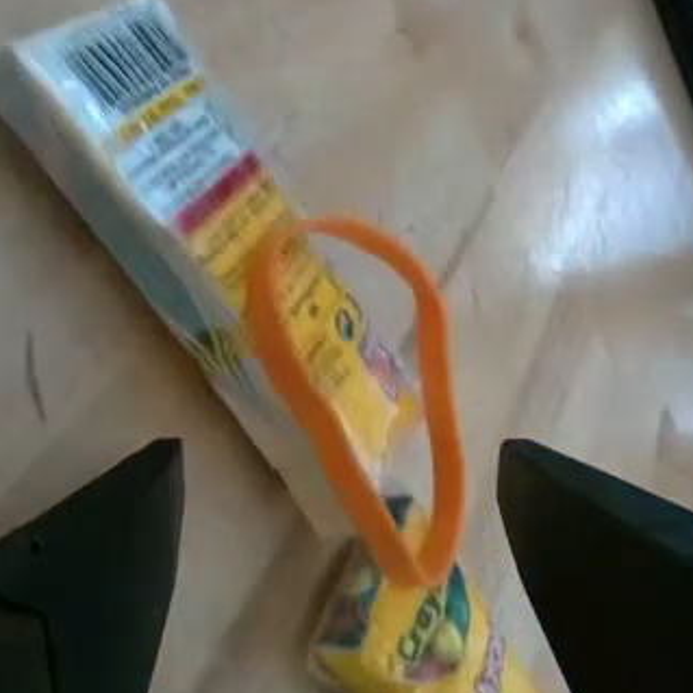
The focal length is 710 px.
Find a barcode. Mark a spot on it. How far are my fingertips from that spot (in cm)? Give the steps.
Where the fingertips would meet: at (344, 463), depth ≈ 11.0 cm
Barcode: at (127, 57), depth ≈ 10.2 cm
Forward = object depth - fingertip depth = 10.2 - 11.0 = -0.8 cm
Right of the fingertips ≈ -3.2 cm
Down from the fingertips ≈ -6.0 cm
Straight-line distance = sqrt(forward^2 + right^2 + down^2) = sqrt((-0.8)^2 + (-3.2)^2 + (-6.0)^2) = 6.8 cm
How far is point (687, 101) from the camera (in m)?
0.441
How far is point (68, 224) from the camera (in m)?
0.112
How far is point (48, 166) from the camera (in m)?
0.101
